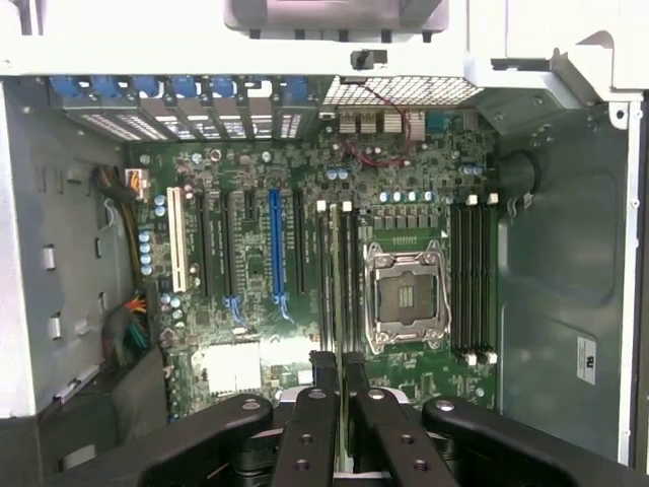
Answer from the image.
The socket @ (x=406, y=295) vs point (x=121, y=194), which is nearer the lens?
Point (x=121, y=194)
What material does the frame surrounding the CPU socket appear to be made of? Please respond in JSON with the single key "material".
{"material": "metal"}
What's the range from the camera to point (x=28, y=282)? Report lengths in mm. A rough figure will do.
199 millimetres
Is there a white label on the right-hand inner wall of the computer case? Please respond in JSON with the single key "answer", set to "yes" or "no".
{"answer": "yes"}
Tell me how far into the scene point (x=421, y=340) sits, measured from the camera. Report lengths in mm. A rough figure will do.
372 millimetres
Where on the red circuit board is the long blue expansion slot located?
The circuit board is green rather than red, and the long blue slot is on its left half, among the other expansion slots.
